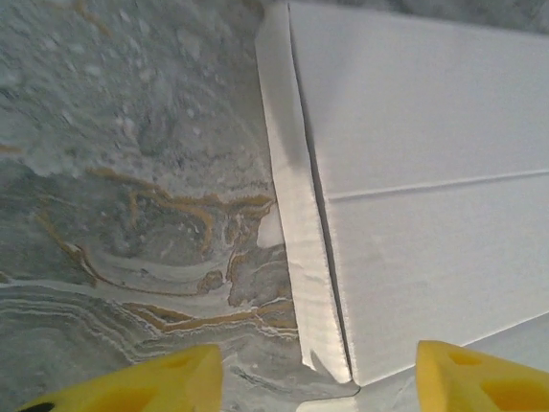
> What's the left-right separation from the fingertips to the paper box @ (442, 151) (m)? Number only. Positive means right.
0.051
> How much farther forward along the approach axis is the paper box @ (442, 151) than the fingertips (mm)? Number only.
82
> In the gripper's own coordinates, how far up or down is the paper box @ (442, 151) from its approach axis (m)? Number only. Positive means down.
-0.032
